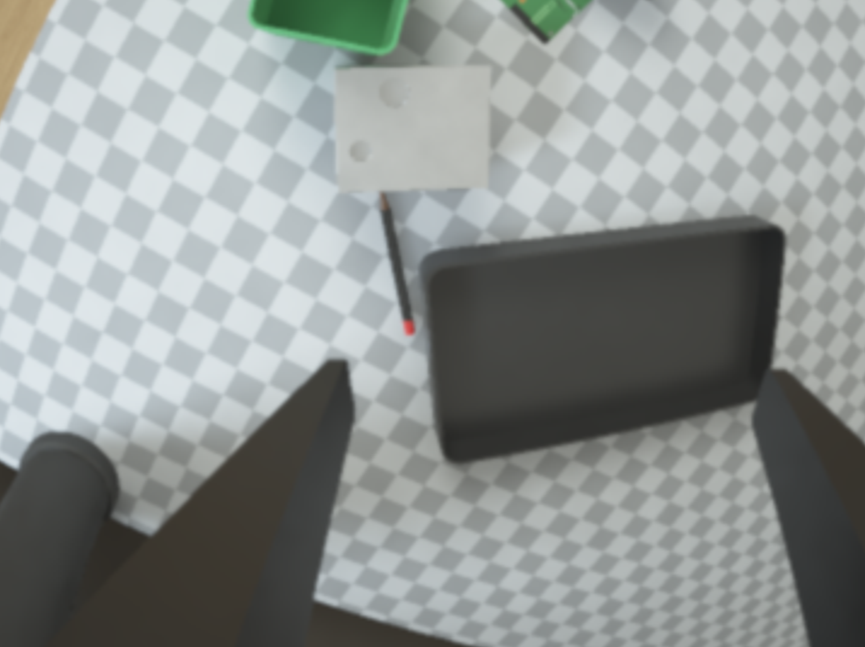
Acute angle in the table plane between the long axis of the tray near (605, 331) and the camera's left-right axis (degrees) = 5°
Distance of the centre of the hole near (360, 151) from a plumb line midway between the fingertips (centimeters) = 2.7 centimetres
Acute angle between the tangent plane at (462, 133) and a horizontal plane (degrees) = 0°
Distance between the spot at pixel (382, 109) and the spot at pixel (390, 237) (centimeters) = 10.7 centimetres
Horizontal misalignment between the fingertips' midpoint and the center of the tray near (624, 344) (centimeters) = 22.0 centimetres
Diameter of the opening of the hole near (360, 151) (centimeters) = 1.3 centimetres
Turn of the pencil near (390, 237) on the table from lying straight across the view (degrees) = 80°
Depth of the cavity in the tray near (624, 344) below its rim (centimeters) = 3.0 centimetres
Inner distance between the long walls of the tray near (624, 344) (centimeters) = 15.7 centimetres
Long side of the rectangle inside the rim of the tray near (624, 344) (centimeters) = 28.7 centimetres
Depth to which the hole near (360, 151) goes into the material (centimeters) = 0.4 centimetres
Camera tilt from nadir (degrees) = 24°
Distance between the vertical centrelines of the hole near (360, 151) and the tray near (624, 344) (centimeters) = 24.5 centimetres
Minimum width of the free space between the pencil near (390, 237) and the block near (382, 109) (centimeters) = 0.6 centimetres
